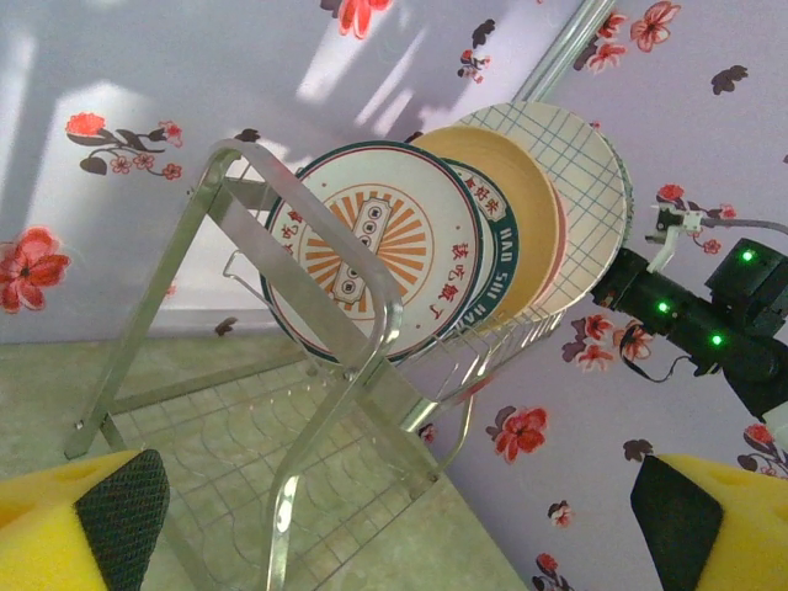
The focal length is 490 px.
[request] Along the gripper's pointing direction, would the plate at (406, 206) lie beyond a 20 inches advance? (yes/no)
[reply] no
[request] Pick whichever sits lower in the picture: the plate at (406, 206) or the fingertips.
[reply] the fingertips
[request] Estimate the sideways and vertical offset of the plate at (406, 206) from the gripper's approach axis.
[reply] 0.1 inches to the right, 2.1 inches down
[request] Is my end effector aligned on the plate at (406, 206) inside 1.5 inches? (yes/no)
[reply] no
